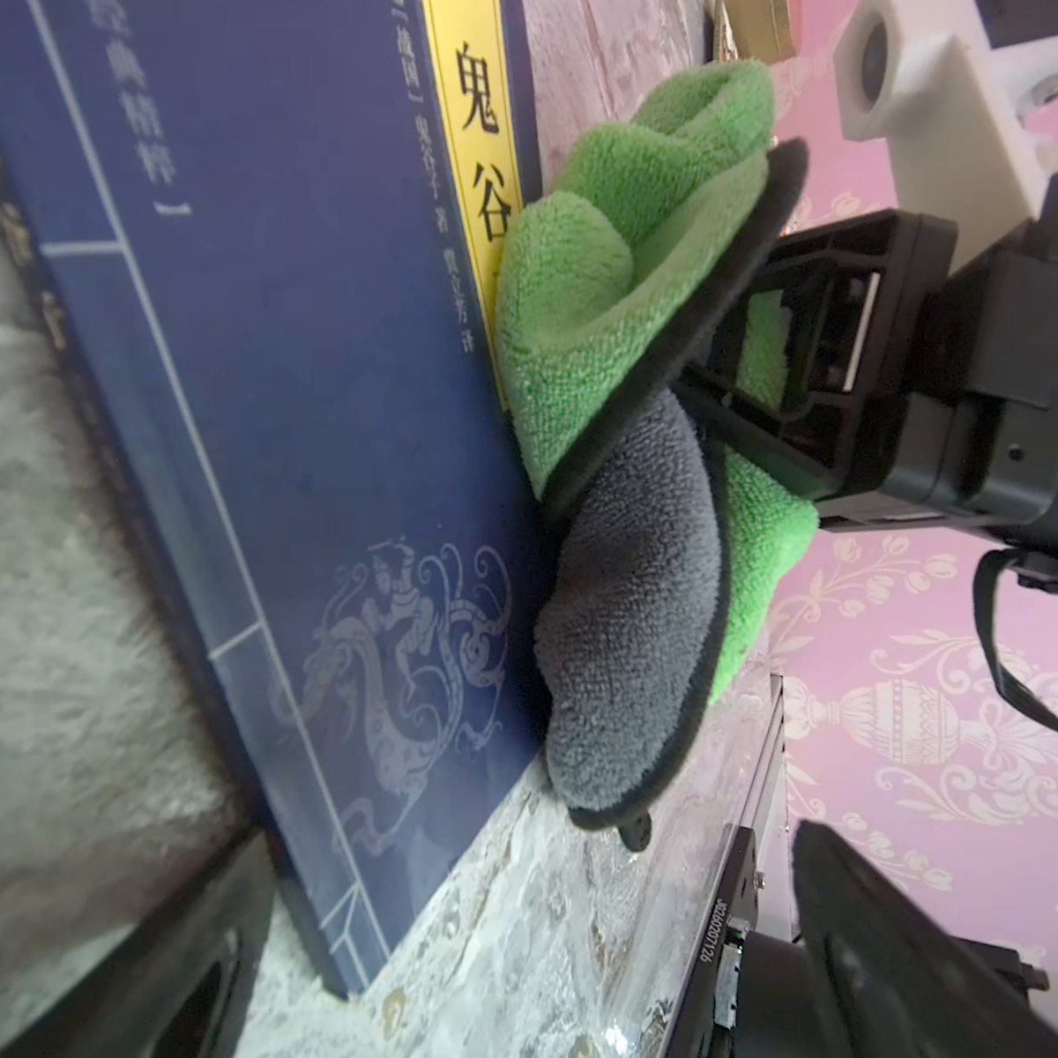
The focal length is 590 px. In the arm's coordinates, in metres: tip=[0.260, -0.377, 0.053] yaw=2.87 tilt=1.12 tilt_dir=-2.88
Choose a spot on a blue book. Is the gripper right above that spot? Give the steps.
Blue book: pixel (260, 178)
Spot straight below the gripper: (367, 804)
Gap right in the picture ≈ -0.021 m
Gap up in the picture ≈ 0.102 m
Picture right, in the arm's axes = (cos(yaw), sin(yaw)) = (cos(2.87), sin(2.87)) = (-0.963, 0.268)
Picture up, in the arm's axes = (-sin(yaw), cos(yaw)) = (-0.268, -0.963)
Move = gap right * picture right + gap up * picture up = -0.021 * (-0.963, 0.268) + 0.102 * (-0.268, -0.963) = (-0.007, -0.104) m
Target = tip + move = (0.260, -0.377) + (-0.007, -0.104) = (0.253, -0.481) m
Distance to move = sqrt((-0.007)^2 + (-0.104)^2) = 0.104 m
Lined up (within 0.02 m)? 0.104 >= 0.02, so no
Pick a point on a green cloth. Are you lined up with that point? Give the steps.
Green cloth: pixel (613, 248)
Spot straight below the gripper: (367, 804)
Gap right in the picture ≈ 0.060 m
Gap up in the picture ≈ 0.115 m
Picture right, in the arm's axes = (cos(yaw), sin(yaw)) = (cos(2.87), sin(2.87)) = (-0.963, 0.268)
Picture up, in the arm's axes = (-sin(yaw), cos(yaw)) = (-0.268, -0.963)
Move = gap right * picture right + gap up * picture up = 0.060 * (-0.963, 0.268) + 0.115 * (-0.268, -0.963) = (-0.089, -0.095) m
Target = tip + move = (0.260, -0.377) + (-0.089, -0.095) = (0.171, -0.472) m
Distance to move = sqrt((-0.089)^2 + (-0.095)^2) = 0.130 m
Lined up (within 0.02 m)? 0.130 >= 0.02, so no
